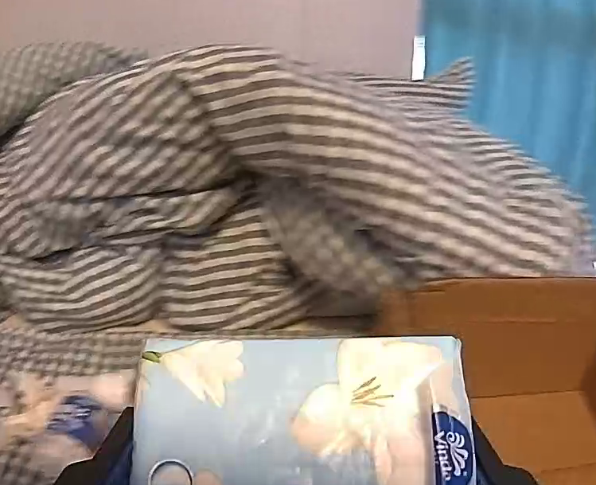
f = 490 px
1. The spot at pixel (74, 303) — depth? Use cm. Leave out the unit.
60
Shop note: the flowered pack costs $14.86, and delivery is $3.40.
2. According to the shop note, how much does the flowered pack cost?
It costs $14.86.
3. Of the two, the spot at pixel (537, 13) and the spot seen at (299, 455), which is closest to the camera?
spot seen at (299, 455)
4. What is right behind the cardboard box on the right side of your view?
The striped bedding is right behind the cardboard box.
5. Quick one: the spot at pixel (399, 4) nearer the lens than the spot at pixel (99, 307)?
nope
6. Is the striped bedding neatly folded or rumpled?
The striped bedding is rumpled and bunched up.
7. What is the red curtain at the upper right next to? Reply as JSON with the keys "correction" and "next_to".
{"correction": "the curtain is blue, not red", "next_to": "a pale wall"}
